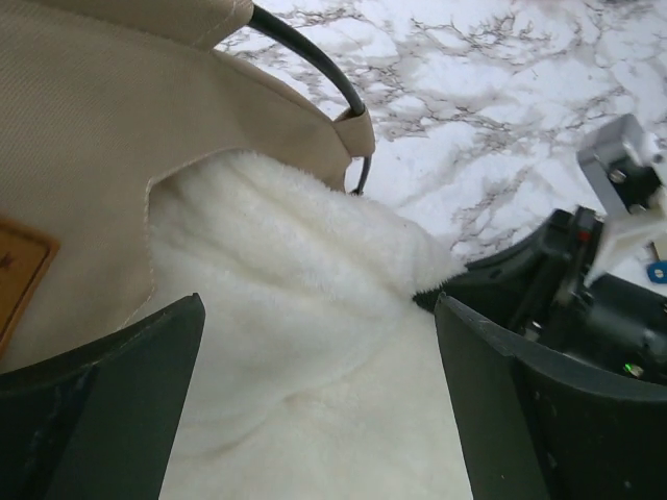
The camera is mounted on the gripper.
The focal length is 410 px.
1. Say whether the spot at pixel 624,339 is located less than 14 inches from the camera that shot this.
Yes
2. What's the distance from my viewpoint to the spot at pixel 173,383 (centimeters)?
12.3 centimeters
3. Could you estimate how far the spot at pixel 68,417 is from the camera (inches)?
3.0 inches
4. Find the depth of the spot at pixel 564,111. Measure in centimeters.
50.7 centimeters
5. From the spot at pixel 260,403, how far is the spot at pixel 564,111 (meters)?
0.502 meters
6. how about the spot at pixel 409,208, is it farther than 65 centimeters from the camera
No
